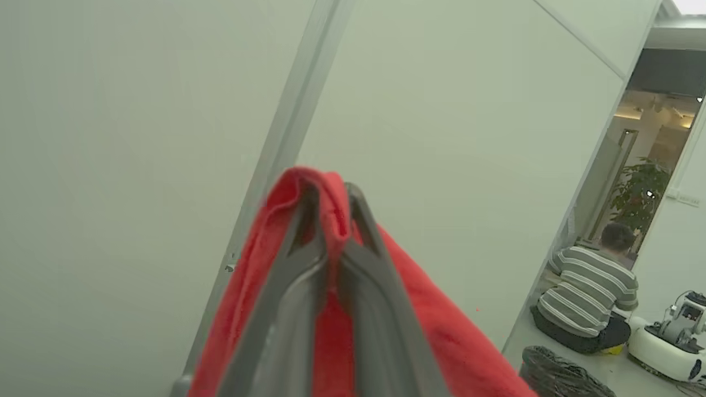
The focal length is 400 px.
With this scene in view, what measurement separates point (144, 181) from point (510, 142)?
0.897m

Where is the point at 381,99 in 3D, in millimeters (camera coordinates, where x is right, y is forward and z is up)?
(61, 815, 205)

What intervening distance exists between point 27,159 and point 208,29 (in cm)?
31.5

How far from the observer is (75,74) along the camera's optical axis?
1.648 feet

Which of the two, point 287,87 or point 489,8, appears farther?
point 489,8

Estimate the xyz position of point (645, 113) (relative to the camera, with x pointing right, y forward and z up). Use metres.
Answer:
(3.069, 4.291, 0.900)

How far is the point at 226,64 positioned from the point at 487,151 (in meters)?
0.705

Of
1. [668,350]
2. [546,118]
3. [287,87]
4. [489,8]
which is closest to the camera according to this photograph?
[287,87]

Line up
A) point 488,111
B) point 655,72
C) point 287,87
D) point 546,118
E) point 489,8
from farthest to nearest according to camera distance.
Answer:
1. point 655,72
2. point 546,118
3. point 488,111
4. point 489,8
5. point 287,87

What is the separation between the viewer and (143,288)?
0.659 m

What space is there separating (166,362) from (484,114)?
88.6cm

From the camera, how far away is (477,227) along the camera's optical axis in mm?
1117

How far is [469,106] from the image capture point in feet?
3.161

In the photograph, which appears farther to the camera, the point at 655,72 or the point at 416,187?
the point at 655,72

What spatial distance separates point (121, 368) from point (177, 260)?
0.217 m

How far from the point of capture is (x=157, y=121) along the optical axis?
1.912 ft

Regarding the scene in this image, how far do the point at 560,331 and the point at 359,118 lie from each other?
296.5 cm

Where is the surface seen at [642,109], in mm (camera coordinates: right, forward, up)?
(3051, 4311, 948)

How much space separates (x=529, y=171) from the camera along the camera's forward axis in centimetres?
117.0

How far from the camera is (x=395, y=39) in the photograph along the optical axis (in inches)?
31.19

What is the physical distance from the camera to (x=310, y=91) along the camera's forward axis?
0.714 metres

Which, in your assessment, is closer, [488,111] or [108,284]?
[108,284]

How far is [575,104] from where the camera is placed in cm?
119.6
